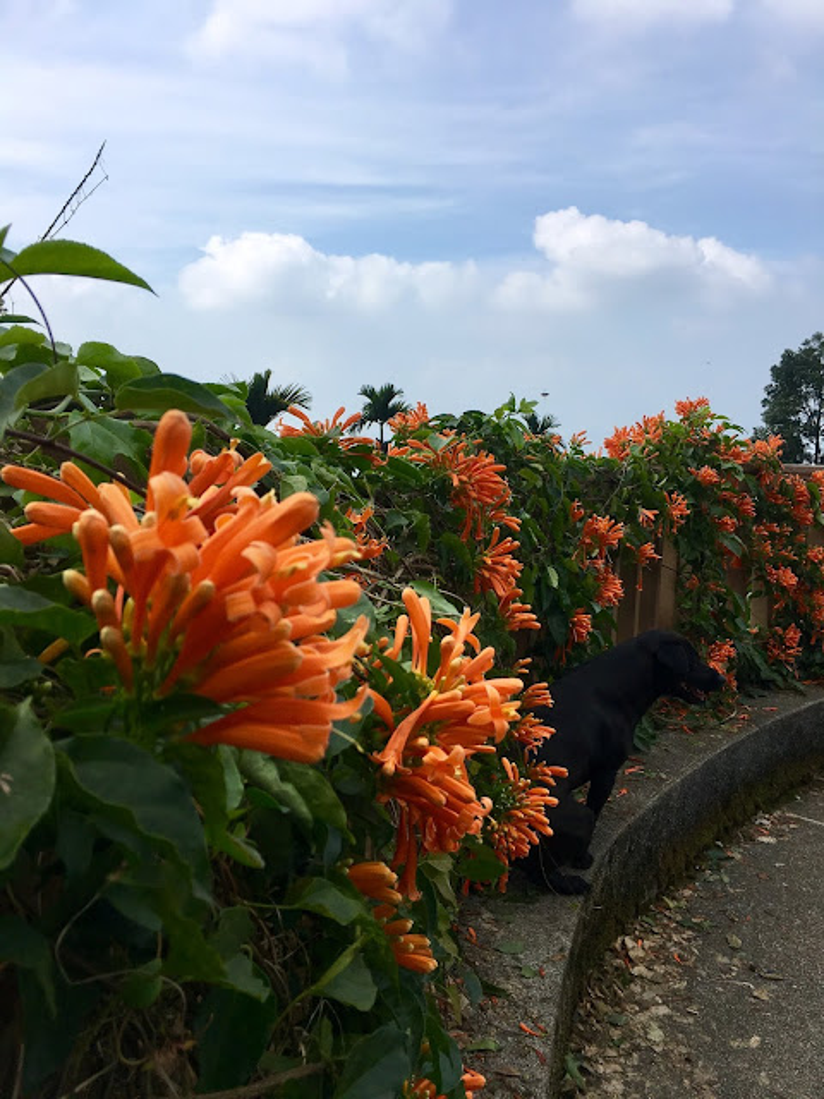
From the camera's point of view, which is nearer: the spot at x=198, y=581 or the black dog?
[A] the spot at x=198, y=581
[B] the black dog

A

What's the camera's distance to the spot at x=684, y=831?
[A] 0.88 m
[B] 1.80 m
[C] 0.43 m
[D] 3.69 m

D

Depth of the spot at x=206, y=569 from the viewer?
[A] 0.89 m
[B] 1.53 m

B

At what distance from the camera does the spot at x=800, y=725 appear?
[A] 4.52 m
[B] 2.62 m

A

